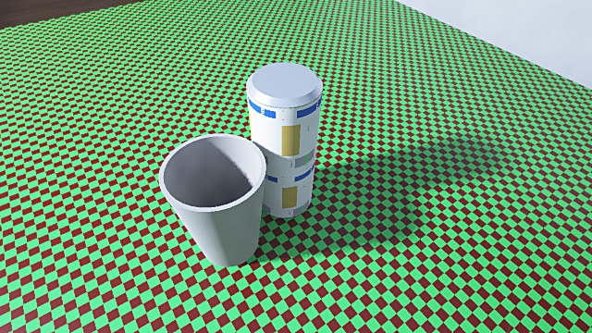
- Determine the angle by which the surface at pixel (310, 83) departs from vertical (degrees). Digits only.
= 89
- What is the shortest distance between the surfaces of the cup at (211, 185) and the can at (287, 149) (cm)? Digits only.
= 0.6
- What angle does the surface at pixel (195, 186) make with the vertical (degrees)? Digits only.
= 7
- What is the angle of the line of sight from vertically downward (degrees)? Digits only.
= 43
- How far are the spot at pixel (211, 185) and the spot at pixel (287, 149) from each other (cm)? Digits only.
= 7.6
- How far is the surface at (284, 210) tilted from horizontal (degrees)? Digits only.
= 90
